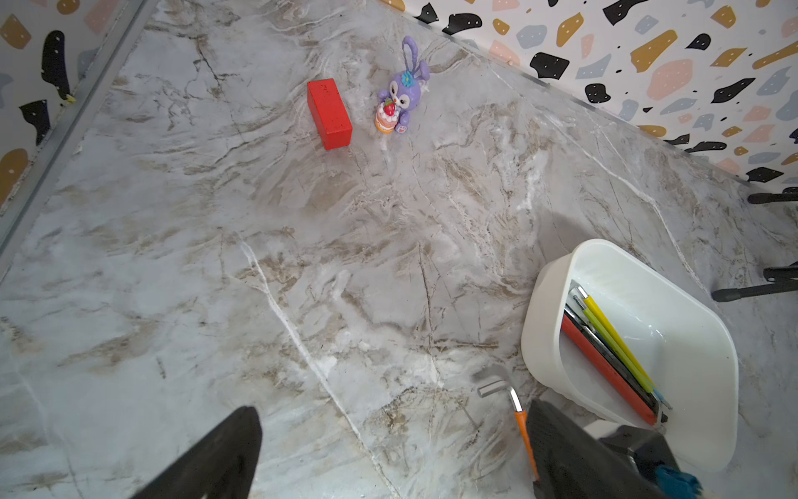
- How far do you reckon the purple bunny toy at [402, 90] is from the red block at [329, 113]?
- 3.1 inches
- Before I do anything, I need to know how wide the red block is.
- 1.4 inches
